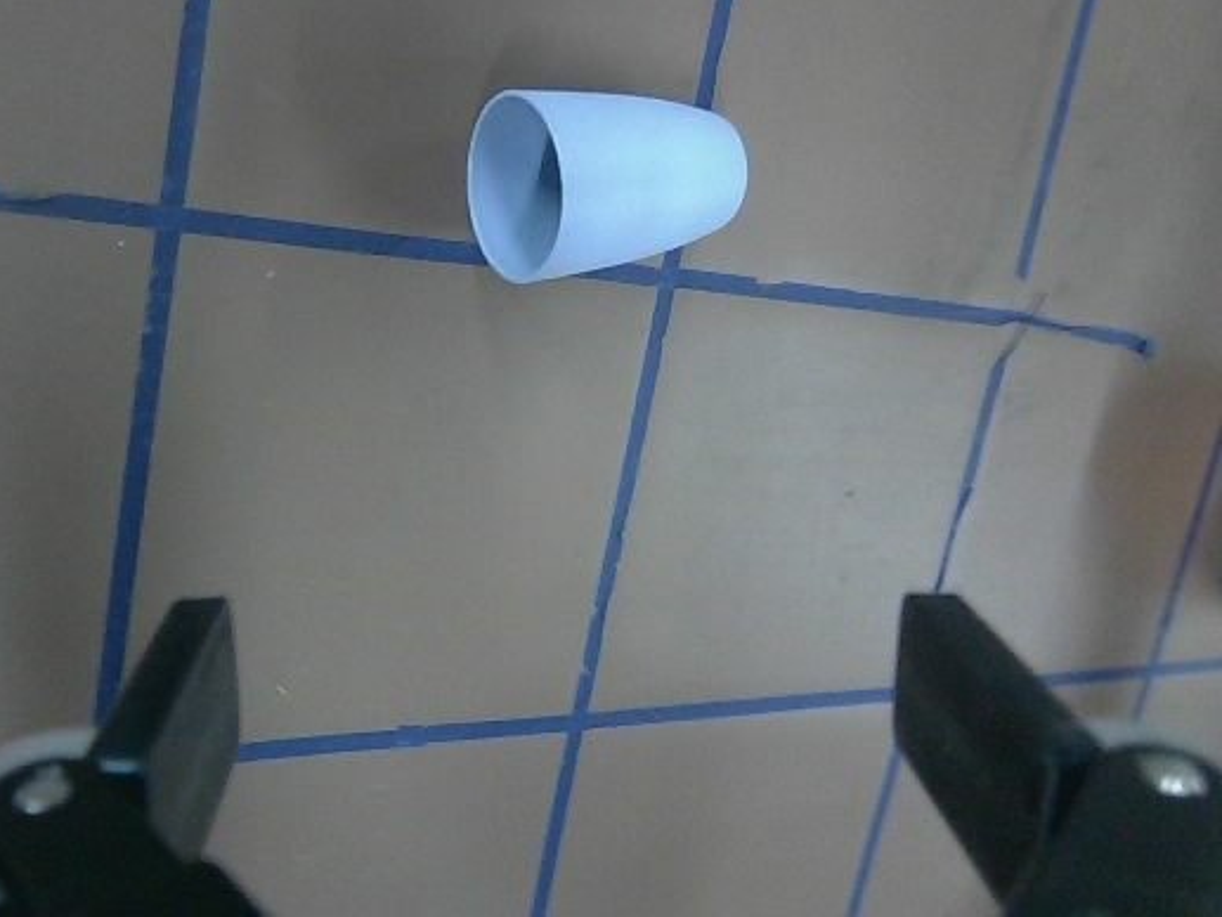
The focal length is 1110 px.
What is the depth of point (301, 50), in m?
0.445
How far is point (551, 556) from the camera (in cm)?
54.7
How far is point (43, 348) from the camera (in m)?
0.428
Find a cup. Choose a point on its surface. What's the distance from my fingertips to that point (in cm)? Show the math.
Where the fingertips would meet: pixel (564, 614), depth ≈ 15.9 cm
Cup: pixel (585, 183), depth ≈ 42.8 cm
Ahead = object depth - fingertip depth = 42.8 - 15.9 = 26.9 cm
Right of the fingertips ≈ 2.7 cm
Down from the fingertips ≈ -10.2 cm
Straight-line distance = sqrt(ahead^2 + right^2 + down^2) = sqrt(26.9^2 + 2.7^2 + (-10.2)^2) = 28.9 cm
